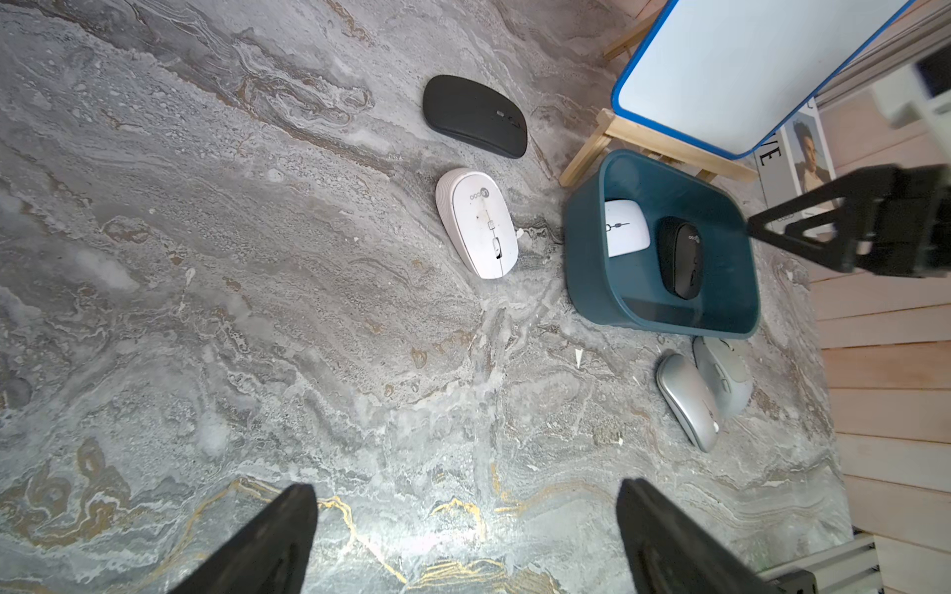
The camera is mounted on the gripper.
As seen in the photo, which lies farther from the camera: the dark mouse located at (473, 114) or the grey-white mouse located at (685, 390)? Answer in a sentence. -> As for the dark mouse located at (473, 114) and the grey-white mouse located at (685, 390), the farther away is the grey-white mouse.
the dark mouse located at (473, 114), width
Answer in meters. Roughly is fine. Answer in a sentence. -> The estimated width of the dark mouse located at (473, 114) is 0.06 m.
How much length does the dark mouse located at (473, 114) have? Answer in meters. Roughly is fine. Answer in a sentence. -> Measured end to end, the dark mouse located at (473, 114) is approximately 0.10 m.
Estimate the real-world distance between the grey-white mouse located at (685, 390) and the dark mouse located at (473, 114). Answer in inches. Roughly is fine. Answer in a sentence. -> Going straight from the grey-white mouse located at (685, 390) to the dark mouse located at (473, 114) covers 14 in.
